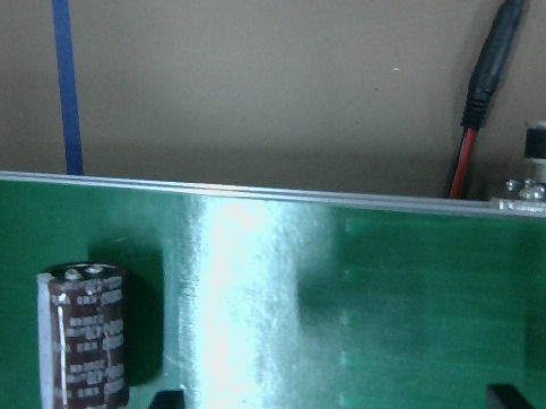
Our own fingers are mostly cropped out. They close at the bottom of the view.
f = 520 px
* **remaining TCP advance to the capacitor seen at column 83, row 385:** 3.2 centimetres.
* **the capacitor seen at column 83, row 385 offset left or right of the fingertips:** Left by 8.9 centimetres.
